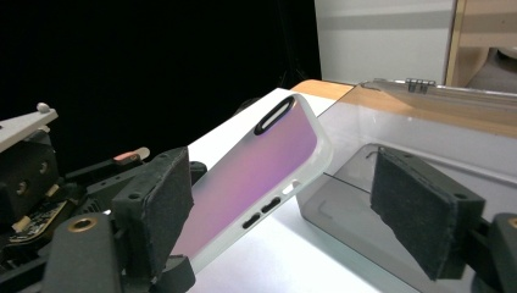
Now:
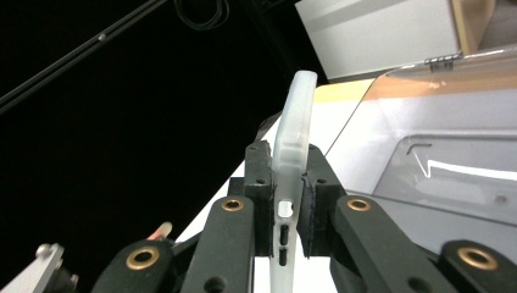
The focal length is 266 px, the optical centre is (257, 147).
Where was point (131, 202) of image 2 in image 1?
[95, 138]
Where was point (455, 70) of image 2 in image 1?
[427, 95]
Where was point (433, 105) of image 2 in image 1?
[400, 122]
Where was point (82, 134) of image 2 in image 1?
[61, 55]
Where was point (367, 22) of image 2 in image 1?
[373, 37]
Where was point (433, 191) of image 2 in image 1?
hidden
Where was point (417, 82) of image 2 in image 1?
[394, 98]
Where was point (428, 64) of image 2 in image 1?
[408, 82]
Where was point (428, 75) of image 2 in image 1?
[405, 93]
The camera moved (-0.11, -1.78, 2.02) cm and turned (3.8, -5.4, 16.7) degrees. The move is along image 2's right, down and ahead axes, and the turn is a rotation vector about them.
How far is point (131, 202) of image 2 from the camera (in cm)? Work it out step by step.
Match in image 1: (95, 138)
Lens distortion: small
With the camera's turn undone = (95, 138) rotated by (-3.8, 5.4, -16.7) degrees = (133, 197)
Disparity in y = 197 − 202 = -5 px, too small to triangulate
Depth by eye ≈ 117.6 cm
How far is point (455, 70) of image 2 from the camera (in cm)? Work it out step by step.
Match in image 1: (427, 95)
Lens distortion: small
With the camera's turn undone = (427, 95) rotated by (-3.8, 5.4, -16.7) degrees = (440, 58)
Disparity in x = 440 − 455 = -15 px
Pixels from centre = 440 − 257 = 183 px
Depth = (focal length × move right − pixels from centre × move ahead) / disparity = (266 × (-0.11) − 183 × 2.02) / (-15) = (-29.26 − 369.66) / (-15) = -398.92 / (-15) = 26.6 cm
